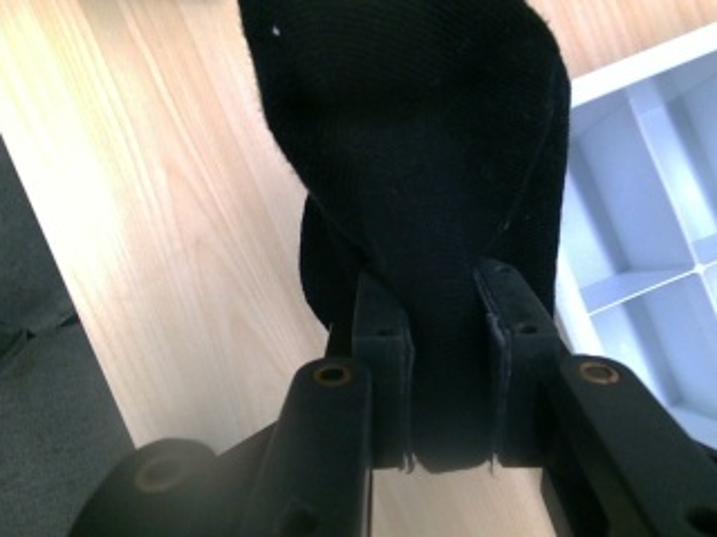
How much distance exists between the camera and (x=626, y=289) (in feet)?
0.676

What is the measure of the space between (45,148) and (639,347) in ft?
1.042

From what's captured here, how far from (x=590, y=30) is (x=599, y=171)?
0.079 m

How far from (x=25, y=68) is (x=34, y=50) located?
0.010 meters

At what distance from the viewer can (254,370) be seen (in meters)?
0.250

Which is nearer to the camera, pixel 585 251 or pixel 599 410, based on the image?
pixel 599 410

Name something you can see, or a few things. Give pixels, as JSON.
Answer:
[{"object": "black cloth", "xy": [422, 168]}]

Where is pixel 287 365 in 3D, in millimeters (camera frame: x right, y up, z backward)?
(-35, -49, -249)

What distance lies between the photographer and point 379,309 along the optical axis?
8.4 cm

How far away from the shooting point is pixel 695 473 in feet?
0.159

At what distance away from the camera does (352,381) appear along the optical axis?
0.069 metres

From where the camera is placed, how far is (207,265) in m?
0.251

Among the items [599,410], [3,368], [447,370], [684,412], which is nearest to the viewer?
[599,410]

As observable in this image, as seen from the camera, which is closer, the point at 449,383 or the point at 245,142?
the point at 449,383

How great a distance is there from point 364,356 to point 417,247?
0.024 metres

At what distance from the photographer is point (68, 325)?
1.234ft

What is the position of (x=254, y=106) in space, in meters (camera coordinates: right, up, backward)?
(-0.052, 0.082, -0.250)

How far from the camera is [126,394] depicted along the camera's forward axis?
25.3 centimetres
